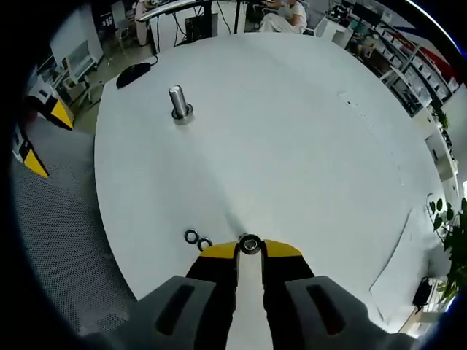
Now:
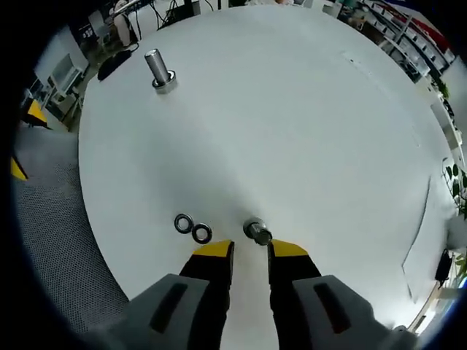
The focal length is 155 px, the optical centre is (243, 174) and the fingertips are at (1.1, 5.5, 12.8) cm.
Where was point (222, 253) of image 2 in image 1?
[229, 255]
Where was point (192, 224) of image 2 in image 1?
[198, 237]
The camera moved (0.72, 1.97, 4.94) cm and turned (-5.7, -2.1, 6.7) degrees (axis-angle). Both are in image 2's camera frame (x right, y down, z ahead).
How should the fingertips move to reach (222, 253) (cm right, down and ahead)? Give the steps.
Match in image 1: (229, 255)
Lens distortion: too large to triangulate
Estimated depth ≈ 8.4 cm
Right of the camera ≈ -1.3 cm
Down from the camera ≈ 4.8 cm
From the fingertips = (right, down, depth) - fingertips = (-1.3, 4.8, 8.4) - (1.1, 5.5, 12.8) = (-2.4, -0.7, -4.4) cm
Between the fingers? maybe
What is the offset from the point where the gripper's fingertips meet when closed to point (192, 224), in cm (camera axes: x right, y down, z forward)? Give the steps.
Match in image 1: (198, 237)
Lens distortion: small
Corrected for the turn = (198, 237) rotated by (5.7, 2.1, -6.7) degrees = (212, 223)
Disparity in x = 212 - 192 = 20 px
Pixels from centre = 212 - 243 = -31 px
Depth = (focal length · move right - pixels from centre · move ahead) / disparity = (155 · 0.72 - (-31) · 4.94) / 20 = (111.6 - (-153.14)) / 20 = 264.74 / 20 = 13.2 cm
Right of the camera ≈ -4.8 cm
Down from the camera ≈ 4.6 cm
From the fingertips = (right, down, depth) - fingertips = (-4.8, 4.6, 13.2) - (1.1, 5.5, 12.8) = (-5.9, -0.9, 0.4) cm
Between the fingers? no
